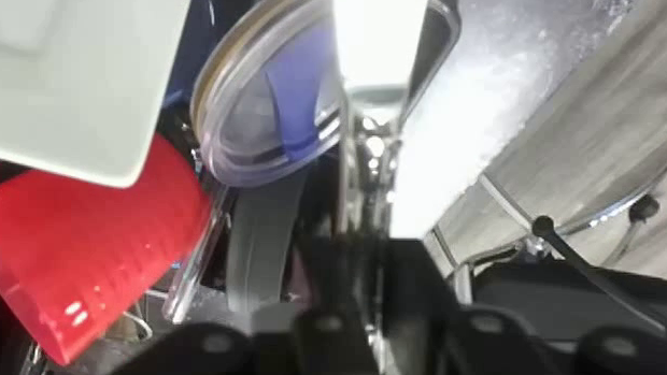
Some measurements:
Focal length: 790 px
Is the distance from the camera to the metal table knife at <388, 10> greater than the distance to the surface at <486, 228>? Write 1 for yes and 0 for no.

0

is the surface at <245, 302> nearer to camera compared to the surface at <375, 296>
Write 1 for yes and 0 for no.

0

How far is the surface at <267, 273> from where the picture was taken? Reply in plain English.

The distance between the lens and the surface at <267, 273> is 305 mm.

